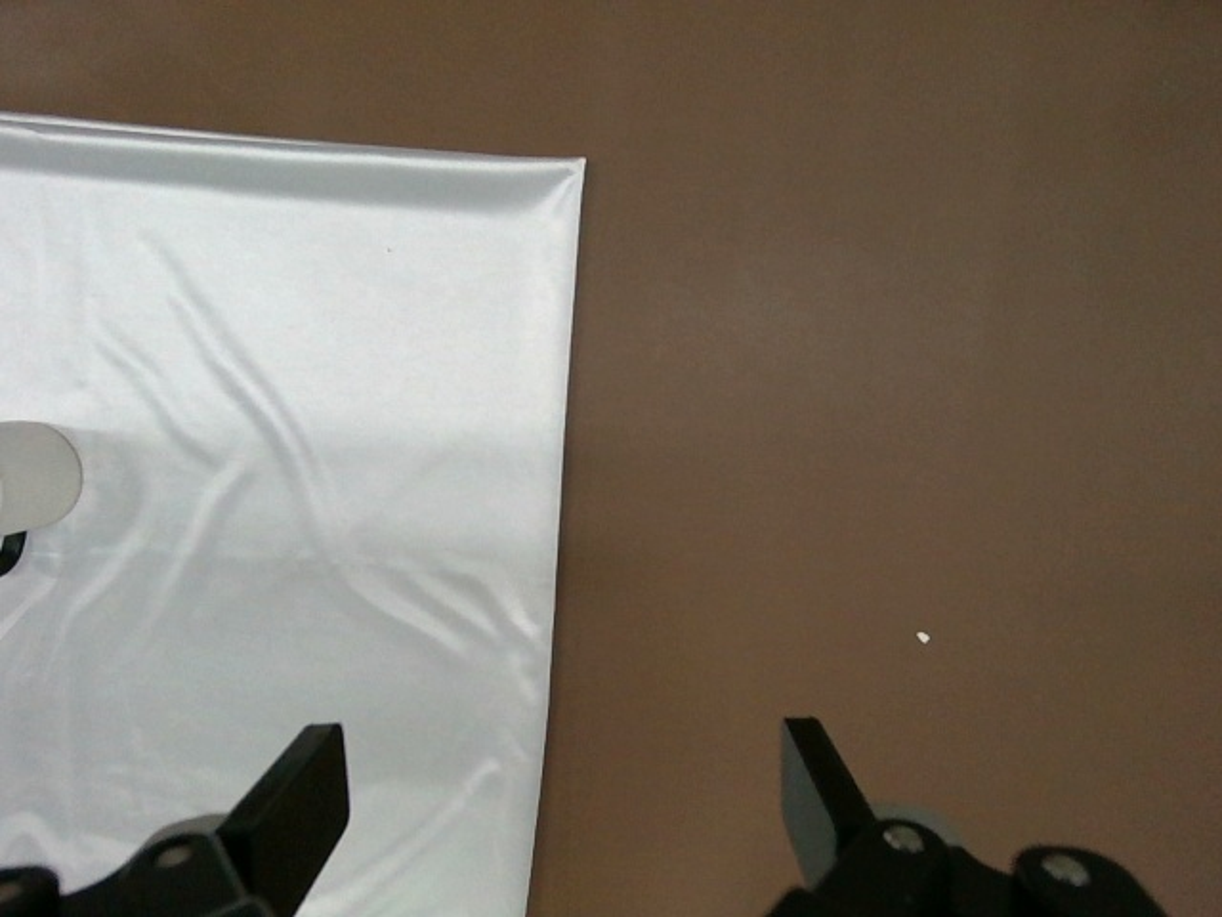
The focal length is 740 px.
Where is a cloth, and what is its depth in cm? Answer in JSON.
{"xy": [287, 383], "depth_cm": 59.2}
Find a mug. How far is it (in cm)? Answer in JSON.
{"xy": [35, 474], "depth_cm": 55.4}
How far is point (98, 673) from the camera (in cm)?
62.3
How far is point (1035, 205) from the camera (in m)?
0.556
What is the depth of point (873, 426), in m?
0.579
